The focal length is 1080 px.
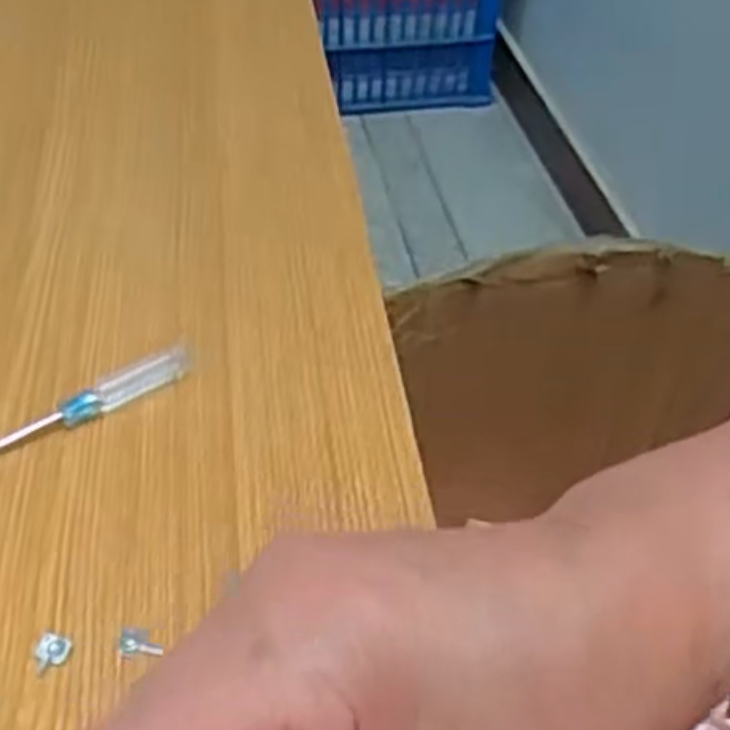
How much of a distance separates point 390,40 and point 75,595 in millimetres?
1847

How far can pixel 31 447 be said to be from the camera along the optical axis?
1.253 ft

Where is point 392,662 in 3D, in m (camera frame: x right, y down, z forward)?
(0.005, 0.052, 0.185)

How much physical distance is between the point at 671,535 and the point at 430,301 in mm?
795

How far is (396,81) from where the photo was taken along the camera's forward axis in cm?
211.6

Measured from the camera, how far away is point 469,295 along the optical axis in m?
1.02

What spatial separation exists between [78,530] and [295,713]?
0.634ft

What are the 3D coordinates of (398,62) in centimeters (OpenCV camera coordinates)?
(5.7, -55.2, 208.7)

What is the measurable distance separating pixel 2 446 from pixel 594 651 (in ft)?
0.82

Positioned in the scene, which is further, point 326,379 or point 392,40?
point 392,40

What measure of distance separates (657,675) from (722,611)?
0.075 ft

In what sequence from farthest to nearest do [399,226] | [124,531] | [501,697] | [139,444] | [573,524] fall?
[399,226], [139,444], [124,531], [573,524], [501,697]

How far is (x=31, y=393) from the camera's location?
0.42 meters

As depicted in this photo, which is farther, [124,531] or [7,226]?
[7,226]

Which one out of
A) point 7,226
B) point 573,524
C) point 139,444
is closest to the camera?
point 573,524

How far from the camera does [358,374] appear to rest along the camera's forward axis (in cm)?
42.3

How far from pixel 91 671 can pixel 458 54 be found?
75.62 inches

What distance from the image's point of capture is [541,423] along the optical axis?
3.688 ft

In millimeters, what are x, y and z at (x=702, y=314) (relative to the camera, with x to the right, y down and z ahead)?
(322, -45, 1080)

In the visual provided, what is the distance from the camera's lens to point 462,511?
114.1 centimetres

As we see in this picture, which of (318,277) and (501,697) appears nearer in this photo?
(501,697)

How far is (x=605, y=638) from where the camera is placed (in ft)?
0.66

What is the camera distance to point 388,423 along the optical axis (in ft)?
1.31
